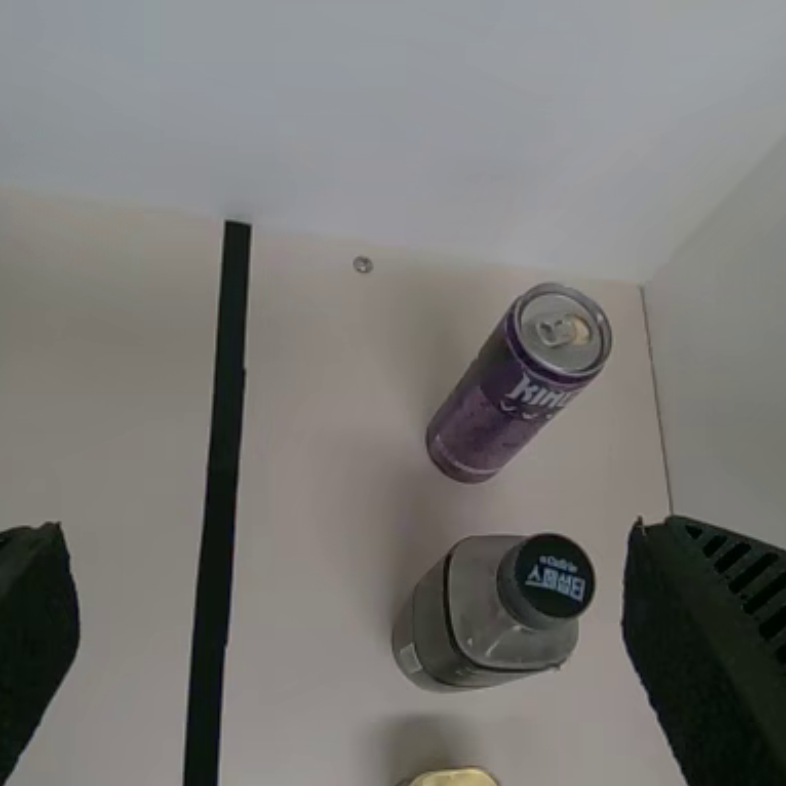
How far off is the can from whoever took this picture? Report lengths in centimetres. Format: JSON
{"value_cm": 41.9}

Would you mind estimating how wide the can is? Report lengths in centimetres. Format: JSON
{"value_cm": 5.4}

